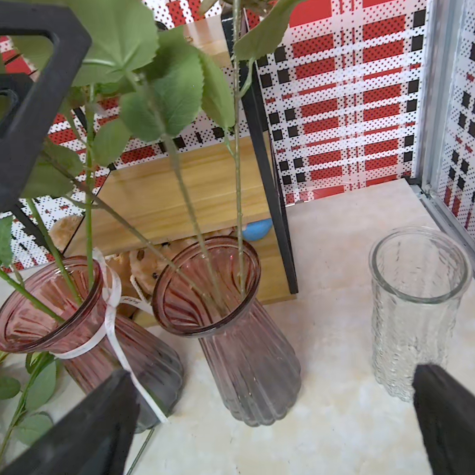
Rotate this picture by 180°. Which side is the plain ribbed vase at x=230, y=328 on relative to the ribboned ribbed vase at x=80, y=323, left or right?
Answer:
left
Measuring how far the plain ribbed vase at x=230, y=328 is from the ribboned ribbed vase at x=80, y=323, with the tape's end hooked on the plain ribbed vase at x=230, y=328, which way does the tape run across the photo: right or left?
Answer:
left
